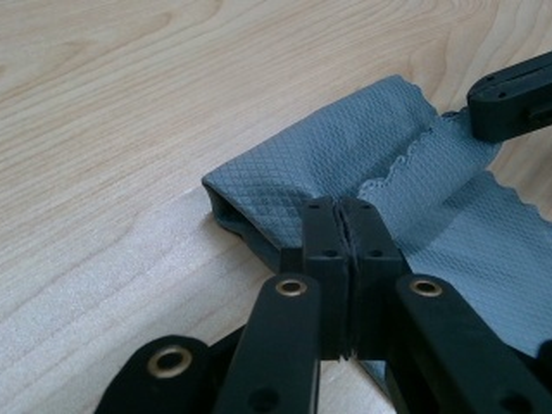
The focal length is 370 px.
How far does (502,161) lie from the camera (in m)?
0.193

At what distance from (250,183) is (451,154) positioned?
0.079 metres

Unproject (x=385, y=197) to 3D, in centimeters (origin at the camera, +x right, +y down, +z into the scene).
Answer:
(3.4, -0.3, 11.3)

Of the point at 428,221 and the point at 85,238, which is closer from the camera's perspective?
the point at 85,238

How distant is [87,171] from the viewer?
0.145 metres

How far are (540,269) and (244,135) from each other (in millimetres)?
144

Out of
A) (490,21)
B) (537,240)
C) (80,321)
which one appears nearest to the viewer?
(80,321)

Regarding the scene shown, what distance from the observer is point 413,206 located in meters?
0.120

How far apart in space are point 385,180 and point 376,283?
4.8cm

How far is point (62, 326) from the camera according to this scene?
11.7 centimetres

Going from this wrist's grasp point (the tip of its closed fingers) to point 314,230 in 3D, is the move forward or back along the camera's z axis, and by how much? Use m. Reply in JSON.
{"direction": "back", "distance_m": 0.023}

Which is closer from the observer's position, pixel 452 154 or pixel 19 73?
pixel 452 154

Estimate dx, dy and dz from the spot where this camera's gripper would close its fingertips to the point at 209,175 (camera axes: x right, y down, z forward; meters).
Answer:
(-0.037, -0.016, 0.001)

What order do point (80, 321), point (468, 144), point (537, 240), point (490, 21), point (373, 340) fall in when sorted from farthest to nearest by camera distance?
1. point (490, 21)
2. point (537, 240)
3. point (468, 144)
4. point (80, 321)
5. point (373, 340)

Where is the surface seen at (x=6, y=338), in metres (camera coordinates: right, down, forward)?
(-0.079, 0.039, 0.113)

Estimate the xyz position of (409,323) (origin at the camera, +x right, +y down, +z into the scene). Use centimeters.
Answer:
(2.3, 2.0, 6.3)

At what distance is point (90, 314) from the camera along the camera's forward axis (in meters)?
0.120

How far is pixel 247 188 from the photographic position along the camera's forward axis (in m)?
0.107

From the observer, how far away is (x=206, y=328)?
4.90 inches

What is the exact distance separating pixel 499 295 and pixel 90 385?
145 millimetres

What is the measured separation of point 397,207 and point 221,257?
0.065 meters

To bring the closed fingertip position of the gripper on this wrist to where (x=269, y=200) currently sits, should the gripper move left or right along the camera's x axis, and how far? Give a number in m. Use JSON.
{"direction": "left", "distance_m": 0.019}

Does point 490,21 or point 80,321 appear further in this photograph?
point 490,21

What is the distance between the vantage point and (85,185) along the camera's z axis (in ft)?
0.466

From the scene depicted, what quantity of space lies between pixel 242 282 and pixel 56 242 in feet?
0.210

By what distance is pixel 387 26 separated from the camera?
23.7cm

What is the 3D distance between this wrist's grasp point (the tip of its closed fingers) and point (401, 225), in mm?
24
